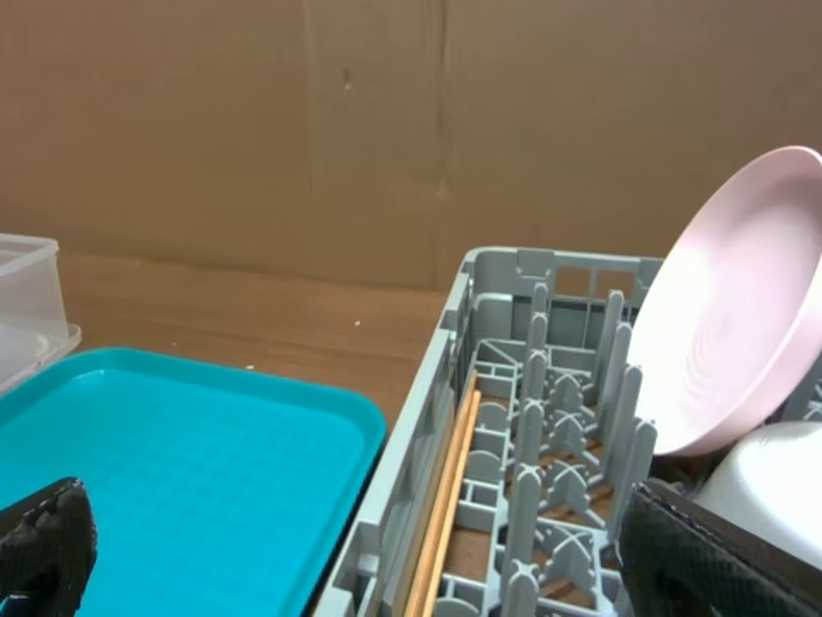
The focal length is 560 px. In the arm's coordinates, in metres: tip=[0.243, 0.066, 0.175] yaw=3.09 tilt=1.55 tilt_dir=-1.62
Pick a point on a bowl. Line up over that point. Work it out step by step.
Bowl: at (749, 290)
Where the gripper would land: below the picture
Gap right in the picture ≈ 0.220 m
Gap up in the picture ≈ 0.215 m
Picture right, in the arm's axes = (cos(yaw), sin(yaw)) = (cos(3.09), sin(3.09)) = (-0.999, 0.052)
Picture up, in the arm's axes = (-sin(yaw), cos(yaw)) = (-0.052, -0.999)
Move = gap right · picture right + gap up · picture up = 0.220 · (-0.999, 0.052) + 0.215 · (-0.052, -0.999) = (-0.231, -0.203) m
Target = tip + move = (0.243, 0.066) + (-0.231, -0.203) = (0.012, -0.137) m
Distance to move = √((-0.231)² + (-0.203)²) = 0.308 m
Lined up already (within 0.02 m)? 0.308 ≥ 0.02, so no
